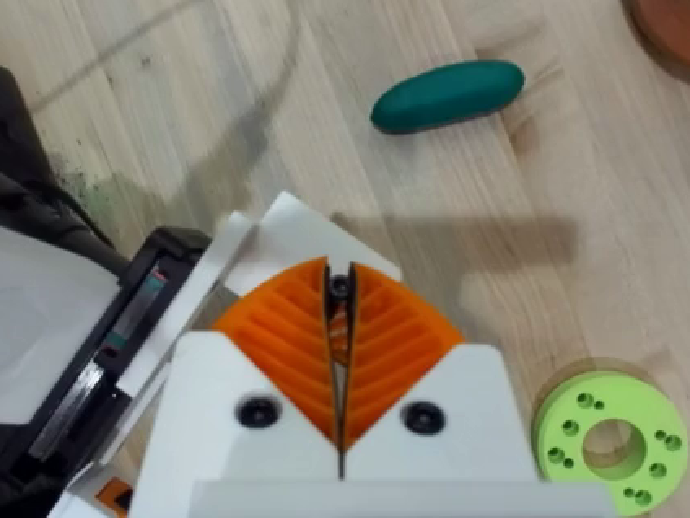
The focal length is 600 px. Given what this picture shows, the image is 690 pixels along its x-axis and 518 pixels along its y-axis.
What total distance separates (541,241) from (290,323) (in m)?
0.276

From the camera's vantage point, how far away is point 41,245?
180mm

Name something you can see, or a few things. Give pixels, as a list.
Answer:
- screw [339, 284]

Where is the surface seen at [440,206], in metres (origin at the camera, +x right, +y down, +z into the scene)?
(0.061, -0.034, 0.386)

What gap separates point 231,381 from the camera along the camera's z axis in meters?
0.124

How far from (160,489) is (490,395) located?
67 millimetres

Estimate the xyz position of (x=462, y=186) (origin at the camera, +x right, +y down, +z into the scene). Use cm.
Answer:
(7.6, -4.7, 38.5)

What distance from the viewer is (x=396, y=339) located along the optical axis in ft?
0.468

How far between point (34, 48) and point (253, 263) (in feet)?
0.978

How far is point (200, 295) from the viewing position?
0.198 metres

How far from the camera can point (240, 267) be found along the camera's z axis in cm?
20.9

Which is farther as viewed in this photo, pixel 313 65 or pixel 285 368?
pixel 313 65

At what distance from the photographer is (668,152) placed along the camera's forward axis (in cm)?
37.6

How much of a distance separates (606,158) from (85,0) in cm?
35.6

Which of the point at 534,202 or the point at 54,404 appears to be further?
the point at 534,202

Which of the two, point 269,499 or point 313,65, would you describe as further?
point 313,65

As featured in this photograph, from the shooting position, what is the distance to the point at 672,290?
38.0 cm

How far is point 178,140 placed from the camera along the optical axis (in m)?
0.395
